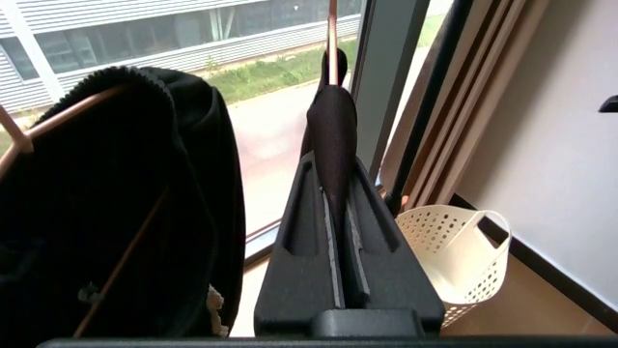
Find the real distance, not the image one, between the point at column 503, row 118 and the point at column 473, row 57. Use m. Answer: 0.37
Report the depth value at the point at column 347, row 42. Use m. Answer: 0.87
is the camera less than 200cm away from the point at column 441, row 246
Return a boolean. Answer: true
